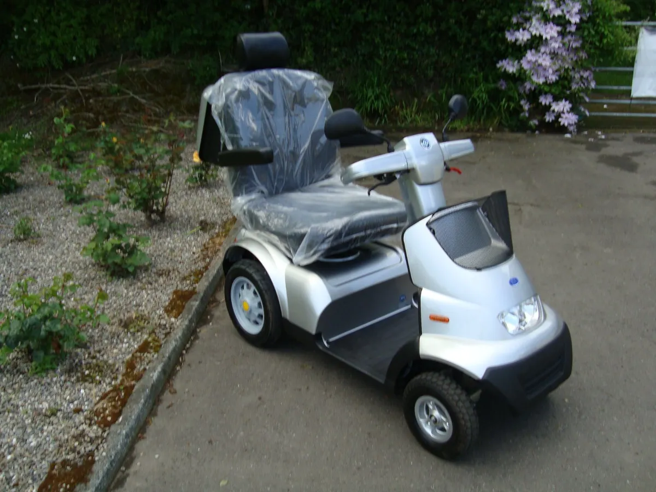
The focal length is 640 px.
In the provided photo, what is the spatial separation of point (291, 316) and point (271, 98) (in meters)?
1.46

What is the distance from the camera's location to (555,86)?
9.02m

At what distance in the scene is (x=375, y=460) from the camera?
10.3 ft

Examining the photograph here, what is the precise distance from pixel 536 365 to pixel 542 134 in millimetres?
7042

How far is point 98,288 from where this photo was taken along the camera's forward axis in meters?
4.66

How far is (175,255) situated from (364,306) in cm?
213

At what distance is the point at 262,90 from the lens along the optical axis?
13.6 ft

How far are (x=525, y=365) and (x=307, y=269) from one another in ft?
4.40

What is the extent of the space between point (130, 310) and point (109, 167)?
107 inches

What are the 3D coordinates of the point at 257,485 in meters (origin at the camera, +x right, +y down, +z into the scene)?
(-0.33, 1.13, 3.00)

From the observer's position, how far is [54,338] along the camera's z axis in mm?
3623

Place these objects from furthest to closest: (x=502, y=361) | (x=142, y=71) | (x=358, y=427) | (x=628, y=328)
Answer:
(x=142, y=71)
(x=628, y=328)
(x=358, y=427)
(x=502, y=361)

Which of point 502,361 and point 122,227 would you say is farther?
point 122,227

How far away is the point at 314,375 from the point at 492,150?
5630 mm

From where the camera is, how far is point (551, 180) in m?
7.29

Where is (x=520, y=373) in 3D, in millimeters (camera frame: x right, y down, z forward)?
(857, 567, 2836)

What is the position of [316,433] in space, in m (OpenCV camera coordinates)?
(-0.06, 0.98, 3.33)

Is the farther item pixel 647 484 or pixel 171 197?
pixel 171 197

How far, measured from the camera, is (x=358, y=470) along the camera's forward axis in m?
3.07

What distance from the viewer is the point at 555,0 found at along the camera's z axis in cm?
873

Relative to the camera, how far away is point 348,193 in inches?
166

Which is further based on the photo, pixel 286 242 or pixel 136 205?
pixel 136 205

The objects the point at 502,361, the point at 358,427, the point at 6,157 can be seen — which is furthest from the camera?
the point at 6,157
